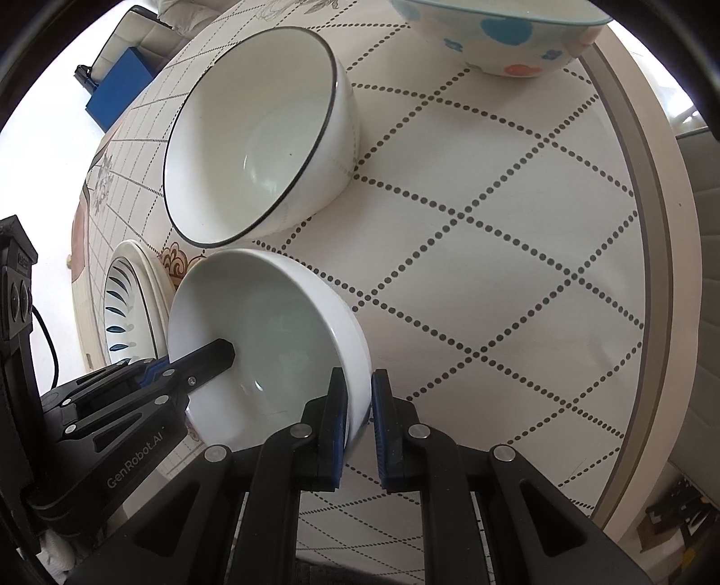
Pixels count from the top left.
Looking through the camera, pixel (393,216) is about 13.1 centimeters away.
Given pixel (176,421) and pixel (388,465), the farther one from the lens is pixel (176,421).
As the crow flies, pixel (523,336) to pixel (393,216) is 8.7 centimeters.
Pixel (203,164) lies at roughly 13.1 centimeters from the camera.
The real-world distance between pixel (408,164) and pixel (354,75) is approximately 7.2 centimeters.
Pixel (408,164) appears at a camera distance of 12.4 centimeters.
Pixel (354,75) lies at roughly 12.3 centimeters from the camera.
